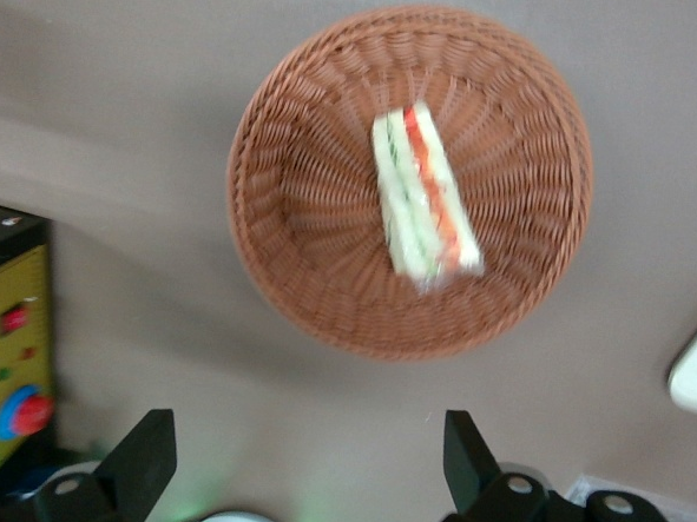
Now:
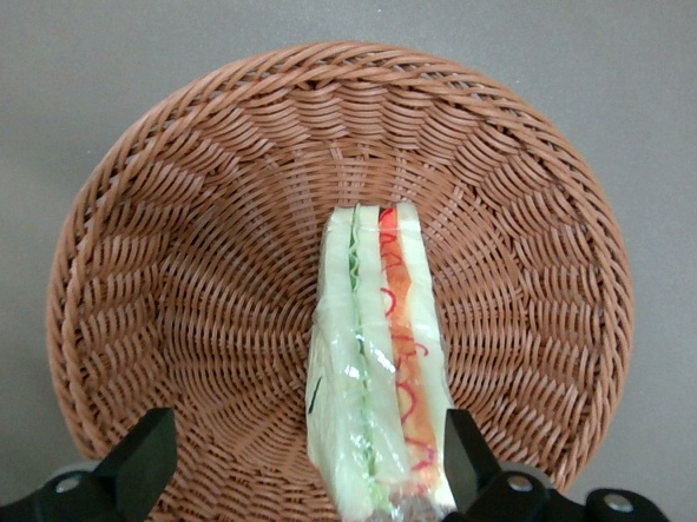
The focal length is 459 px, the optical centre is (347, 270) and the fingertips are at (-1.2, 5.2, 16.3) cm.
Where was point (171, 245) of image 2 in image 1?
[282, 173]
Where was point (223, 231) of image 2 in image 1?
[310, 155]
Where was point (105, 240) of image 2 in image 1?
[248, 179]
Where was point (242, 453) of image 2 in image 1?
[360, 293]
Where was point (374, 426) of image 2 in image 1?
[421, 233]
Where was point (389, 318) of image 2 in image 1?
[420, 176]
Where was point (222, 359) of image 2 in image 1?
[331, 236]
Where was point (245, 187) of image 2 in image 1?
[316, 124]
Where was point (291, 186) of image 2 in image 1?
[344, 114]
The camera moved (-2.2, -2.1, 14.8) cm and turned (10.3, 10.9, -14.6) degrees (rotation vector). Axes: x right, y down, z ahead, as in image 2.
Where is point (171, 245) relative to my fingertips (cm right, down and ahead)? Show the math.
In image 1: (282, 173)
Lens distortion: small
With the camera's turn undone = (282, 173) rotated by (-10.3, -10.9, 14.6) degrees = (210, 229)
Parallax in x = 210 − 171 = 39 px
Pixels from centre = 210 − 347 = -137 px
Depth = (focal length × move right − pixels from centre × move ahead) ÷ parallax = (459 × (-2.2) − (-137) × 14.8) ÷ 39 = (-1009.8 − (-2027.6)) ÷ 39 = 1017.8 ÷ 39 = 26.1 cm
Right of the camera = (x − centre x) × depth ÷ focal length = (171 − 347) × 26.1 ÷ 459 = -10.0 cm
Down from the camera = (y − centre y) × depth ÷ focal length = (245 − 270) × 26.1 ÷ 459 = -1.4 cm
From the fingertips = (right, down, depth) − fingertips = (-10.0, -1.4, 26.1) − (-1.2, 5.2, 16.3) = (-8.8, -6.6, 9.8) cm
Would closing now pinch that exact spot? no
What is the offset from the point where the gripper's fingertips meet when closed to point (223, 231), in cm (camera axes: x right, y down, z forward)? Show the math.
In image 1: (310, 155)
Lens distortion: small
With the camera's turn undone = (310, 155) rotated by (-10.3, -10.9, 14.6) degrees = (243, 221)
Parallax in x = 243 − 223 = 20 px
Pixels from centre = 243 − 347 = -104 px
Depth = (focal length × move right − pixels from centre × move ahead) ÷ parallax = (459 × (-2.2) − (-104) × 14.8) ÷ 20 = (-1009.8 − (-1539.2)) ÷ 20 = 529.4 ÷ 20 = 26.5 cm
Right of the camera = (x − centre x) × depth ÷ focal length = (223 − 347) × 26.5 ÷ 459 = -7.2 cm
Down from the camera = (y − centre y) × depth ÷ focal length = (231 − 270) × 26.5 ÷ 459 = -2.3 cm
From the fingertips = (right, down, depth) − fingertips = (-7.2, -2.3, 26.5) − (-1.2, 5.2, 16.3) = (-6.0, -7.5, 10.2) cm
Would closing now pinch that exact spot? no
